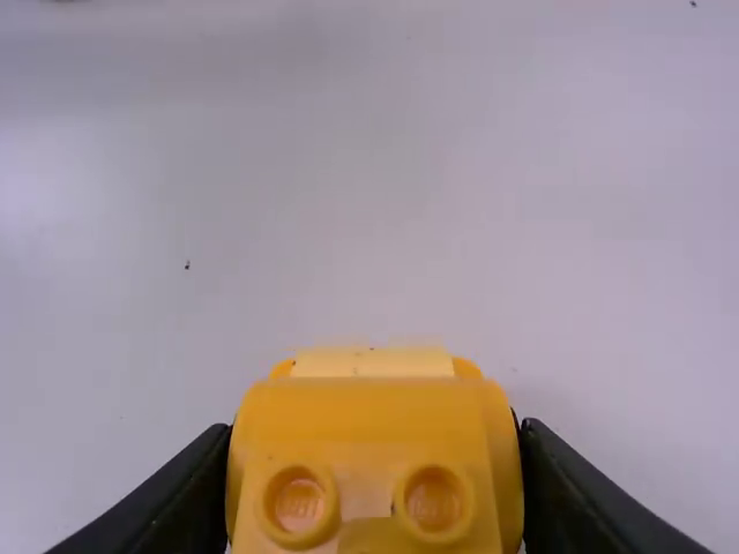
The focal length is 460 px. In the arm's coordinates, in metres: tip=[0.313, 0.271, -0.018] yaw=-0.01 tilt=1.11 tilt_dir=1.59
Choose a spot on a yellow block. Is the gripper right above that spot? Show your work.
Yellow block: at (394, 461)
Spot straight below the gripper: (374, 448)
Gap right in the image ≈ 0.005 m
Gap up in the image ≈ -0.011 m
Image right, in the arm's axes = (cos(yaw), sin(yaw)) = (cos(-0.01), sin(-0.01)) = (1.000, -0.010)
Image up, in the arm's axes = (-sin(yaw), cos(yaw)) = (0.010, 1.000)
Move = gap right × image right + gap up × image up = 0.005 × (1.000, -0.010) + (-0.011) × (0.010, 1.000) = (0.005, -0.011) m
New position = tip + move = (0.313, 0.271) + (0.005, -0.011) = (0.318, 0.260) m
Length of the move = √(0.005² + (-0.011)²) = 0.012 m
Lined up (within 0.02 m)? 0.012 < 0.02, so yes
